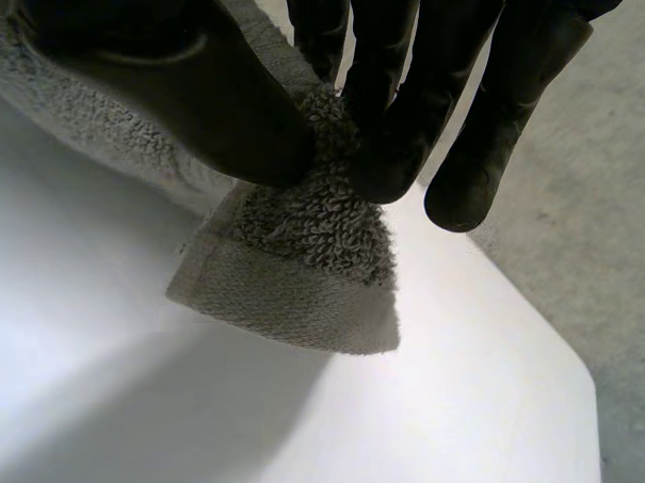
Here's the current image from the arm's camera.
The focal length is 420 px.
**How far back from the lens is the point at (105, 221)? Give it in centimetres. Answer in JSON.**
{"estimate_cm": 29.1}

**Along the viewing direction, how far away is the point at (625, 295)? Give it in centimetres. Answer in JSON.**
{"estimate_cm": 60.4}

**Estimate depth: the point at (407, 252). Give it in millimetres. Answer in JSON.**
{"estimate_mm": 524}

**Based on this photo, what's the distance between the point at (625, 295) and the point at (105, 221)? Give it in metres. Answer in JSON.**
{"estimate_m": 0.676}

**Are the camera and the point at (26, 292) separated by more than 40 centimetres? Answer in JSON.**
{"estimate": false}

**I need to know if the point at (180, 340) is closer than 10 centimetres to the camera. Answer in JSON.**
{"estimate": false}

